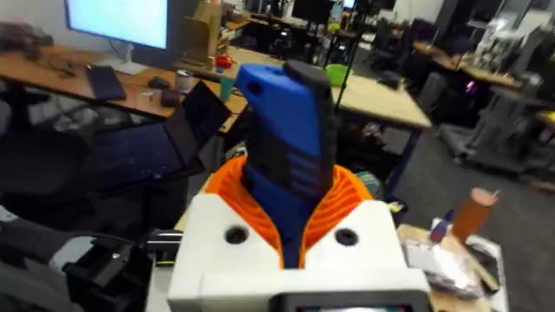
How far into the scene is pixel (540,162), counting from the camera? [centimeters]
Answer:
about 347.7 cm
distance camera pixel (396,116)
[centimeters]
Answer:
about 212.6 cm
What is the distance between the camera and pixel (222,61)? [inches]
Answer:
about 89.3 in
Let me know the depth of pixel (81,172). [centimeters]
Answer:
about 158.8 cm
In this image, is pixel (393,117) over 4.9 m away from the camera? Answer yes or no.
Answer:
no
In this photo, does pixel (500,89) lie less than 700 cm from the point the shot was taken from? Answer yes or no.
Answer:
yes
